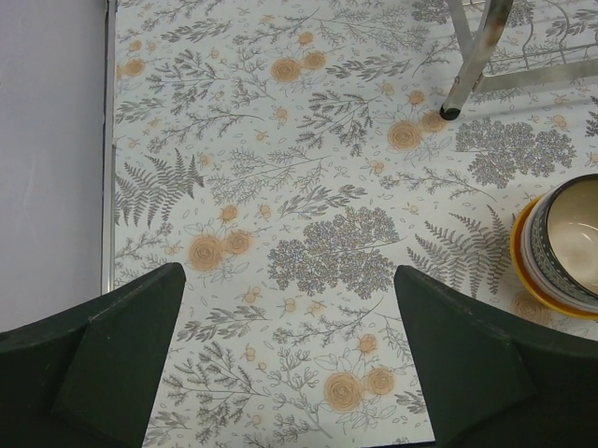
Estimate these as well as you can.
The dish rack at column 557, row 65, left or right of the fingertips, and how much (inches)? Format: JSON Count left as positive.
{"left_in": -10.6}

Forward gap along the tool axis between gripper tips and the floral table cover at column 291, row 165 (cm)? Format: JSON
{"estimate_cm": 26.9}

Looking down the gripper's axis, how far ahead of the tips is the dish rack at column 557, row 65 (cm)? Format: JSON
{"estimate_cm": 28.1}

